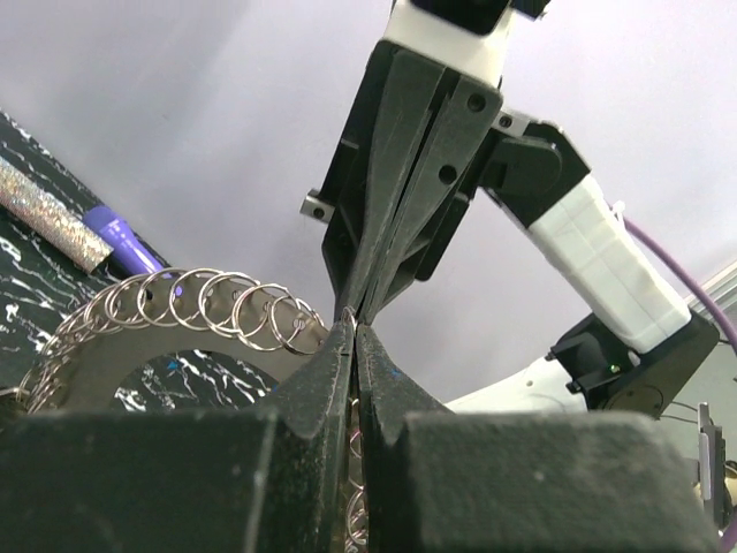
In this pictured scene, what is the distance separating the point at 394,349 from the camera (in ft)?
2.38

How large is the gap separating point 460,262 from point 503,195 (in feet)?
1.26

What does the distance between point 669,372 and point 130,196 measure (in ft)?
2.33

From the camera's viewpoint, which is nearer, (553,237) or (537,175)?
(537,175)

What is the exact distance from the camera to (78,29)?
2.051ft

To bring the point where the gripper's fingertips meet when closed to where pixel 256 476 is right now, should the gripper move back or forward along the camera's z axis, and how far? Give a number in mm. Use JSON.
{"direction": "back", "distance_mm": 115}

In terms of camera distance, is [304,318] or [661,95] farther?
[661,95]

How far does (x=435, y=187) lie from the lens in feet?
0.63

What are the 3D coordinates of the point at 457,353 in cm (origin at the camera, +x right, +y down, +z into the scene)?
(15.6, 11.6, 72.1)

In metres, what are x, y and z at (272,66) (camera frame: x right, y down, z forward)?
(-0.119, -0.290, 0.609)

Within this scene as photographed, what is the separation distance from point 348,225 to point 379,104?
5.6cm

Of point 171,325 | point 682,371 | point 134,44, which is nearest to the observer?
point 171,325

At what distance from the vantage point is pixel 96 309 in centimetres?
15.2

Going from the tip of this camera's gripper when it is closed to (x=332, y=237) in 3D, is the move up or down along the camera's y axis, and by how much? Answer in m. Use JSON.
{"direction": "up", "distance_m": 0.040}

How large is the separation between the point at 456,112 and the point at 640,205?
57.2 centimetres

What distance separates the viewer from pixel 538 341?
70.6 cm

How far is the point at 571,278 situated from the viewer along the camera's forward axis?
13.87 inches

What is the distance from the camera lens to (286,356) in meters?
0.15

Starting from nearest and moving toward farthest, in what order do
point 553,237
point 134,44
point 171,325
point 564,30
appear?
point 171,325 → point 553,237 → point 564,30 → point 134,44

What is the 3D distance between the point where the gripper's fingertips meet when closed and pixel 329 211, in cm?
10.4

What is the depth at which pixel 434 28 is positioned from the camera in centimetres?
19.5

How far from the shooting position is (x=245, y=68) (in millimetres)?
612

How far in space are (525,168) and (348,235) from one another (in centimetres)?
12.4

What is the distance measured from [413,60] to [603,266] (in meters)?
0.24

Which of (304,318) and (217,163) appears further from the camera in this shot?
(217,163)

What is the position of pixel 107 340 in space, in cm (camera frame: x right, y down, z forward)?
(-8.4, 2.0, 14.9)

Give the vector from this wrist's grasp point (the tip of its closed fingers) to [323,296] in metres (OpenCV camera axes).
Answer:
(-0.056, 0.007, 0.553)
